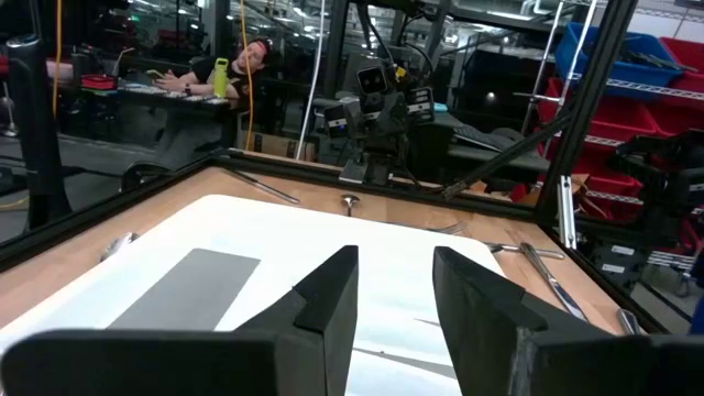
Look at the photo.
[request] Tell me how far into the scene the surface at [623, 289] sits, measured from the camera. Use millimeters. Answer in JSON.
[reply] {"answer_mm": 509}
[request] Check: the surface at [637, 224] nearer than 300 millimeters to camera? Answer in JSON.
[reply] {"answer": false}
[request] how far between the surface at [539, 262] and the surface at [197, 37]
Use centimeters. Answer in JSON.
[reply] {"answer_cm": 353.9}
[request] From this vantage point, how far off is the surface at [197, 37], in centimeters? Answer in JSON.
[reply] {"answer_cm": 320.8}
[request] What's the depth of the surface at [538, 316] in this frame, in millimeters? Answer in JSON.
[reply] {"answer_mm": 63}
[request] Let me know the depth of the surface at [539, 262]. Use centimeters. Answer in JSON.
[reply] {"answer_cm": 55.0}
